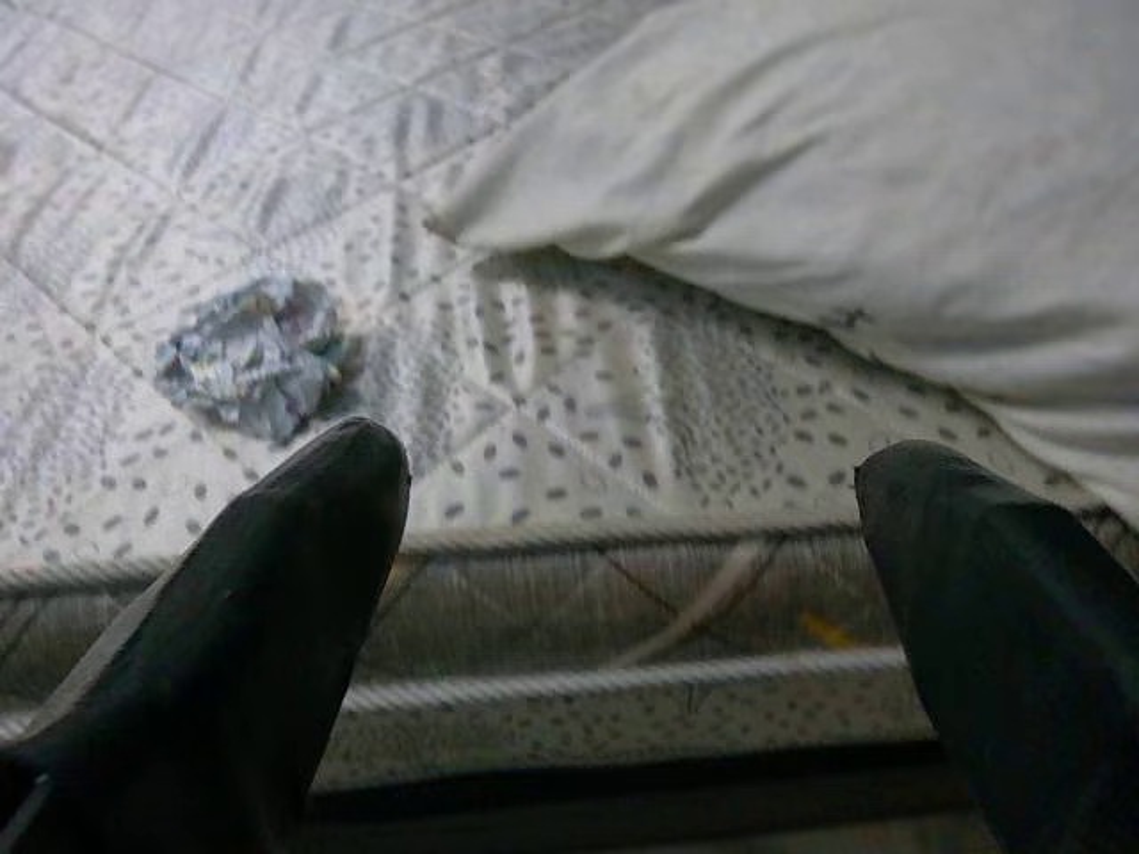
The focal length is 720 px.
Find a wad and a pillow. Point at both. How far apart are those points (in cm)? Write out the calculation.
Wad: at (250, 354), depth ≈ 31.7 cm
Pillow: at (801, 178), depth ≈ 29.4 cm
Difference in the image plane ≈ 24.6 cm
Depth difference = 31.7 - 29.4 = 2.3 cm
Total distance = sqrt(difference in the image plane^2 + depth difference^2) = sqrt(24.6^2 + 2.3^2) = 24.7 cm
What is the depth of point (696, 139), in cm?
30.9
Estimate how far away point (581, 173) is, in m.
0.336
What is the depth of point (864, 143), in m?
0.283
